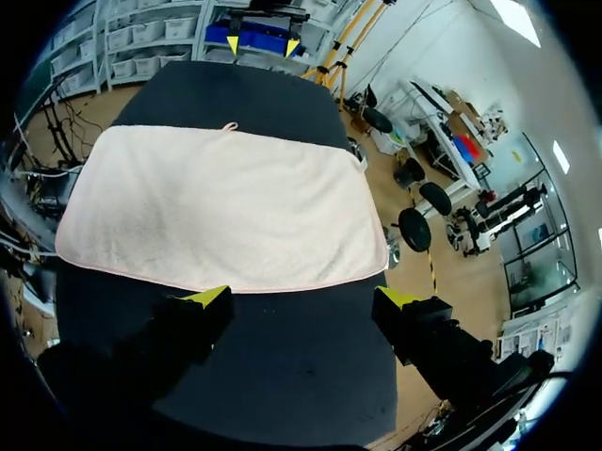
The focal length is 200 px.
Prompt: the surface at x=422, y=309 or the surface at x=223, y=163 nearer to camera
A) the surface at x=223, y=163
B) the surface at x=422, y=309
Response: B)

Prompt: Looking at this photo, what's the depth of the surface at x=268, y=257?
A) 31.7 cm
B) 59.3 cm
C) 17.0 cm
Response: A)

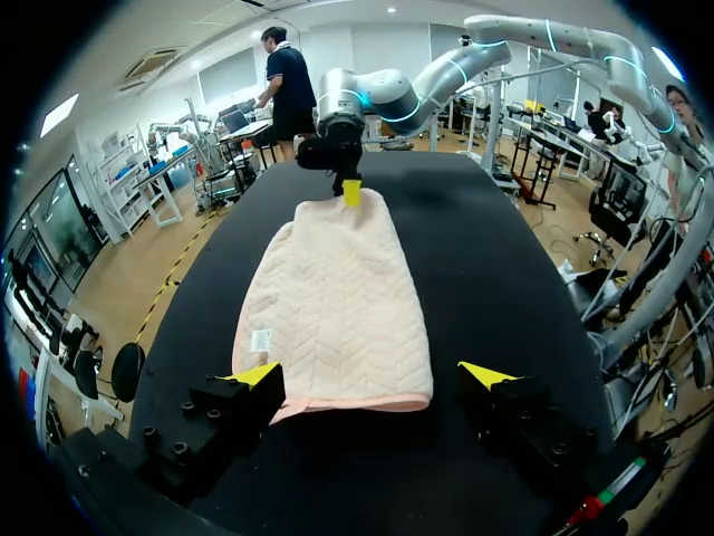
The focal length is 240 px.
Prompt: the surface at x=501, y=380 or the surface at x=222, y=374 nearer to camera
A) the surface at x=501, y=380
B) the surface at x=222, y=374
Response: A)

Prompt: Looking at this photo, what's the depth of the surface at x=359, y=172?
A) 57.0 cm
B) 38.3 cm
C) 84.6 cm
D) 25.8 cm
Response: A)

